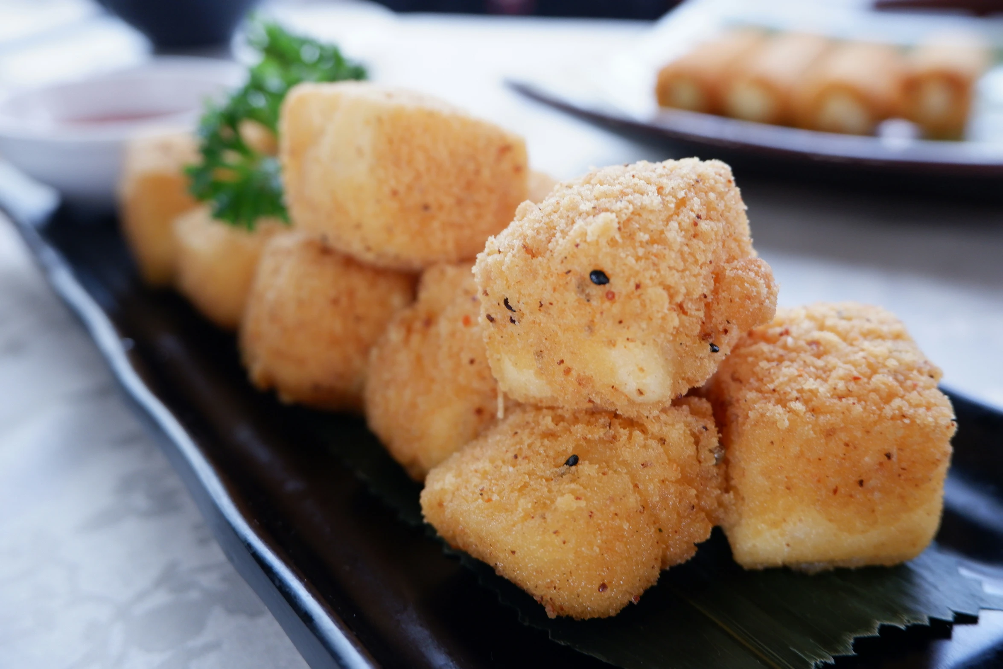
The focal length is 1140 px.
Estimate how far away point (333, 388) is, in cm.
21.9
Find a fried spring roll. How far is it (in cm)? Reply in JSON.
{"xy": [850, 89], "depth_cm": 34.9}
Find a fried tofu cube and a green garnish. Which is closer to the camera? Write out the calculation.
Fried tofu cube: pixel (581, 501), depth: about 16.9 cm
Green garnish: pixel (258, 102), depth: about 26.2 cm
Comparison: 16.9 < 26.2
Answer: fried tofu cube
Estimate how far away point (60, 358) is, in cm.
26.1
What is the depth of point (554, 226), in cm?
16.9
